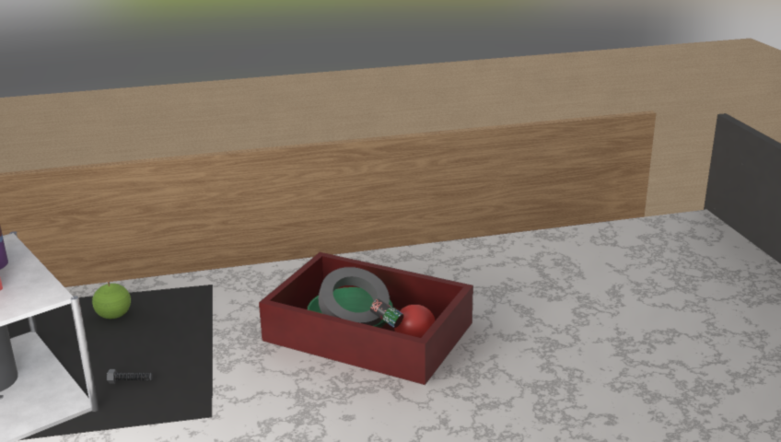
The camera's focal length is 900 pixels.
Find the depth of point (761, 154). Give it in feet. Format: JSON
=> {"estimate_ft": 5.8}
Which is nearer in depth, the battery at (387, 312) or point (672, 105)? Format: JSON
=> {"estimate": "battery at (387, 312)"}
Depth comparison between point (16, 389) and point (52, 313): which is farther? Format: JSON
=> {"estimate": "point (52, 313)"}
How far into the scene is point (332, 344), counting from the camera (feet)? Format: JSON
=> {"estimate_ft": 4.8}
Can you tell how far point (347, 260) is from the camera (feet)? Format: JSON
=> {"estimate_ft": 5.3}
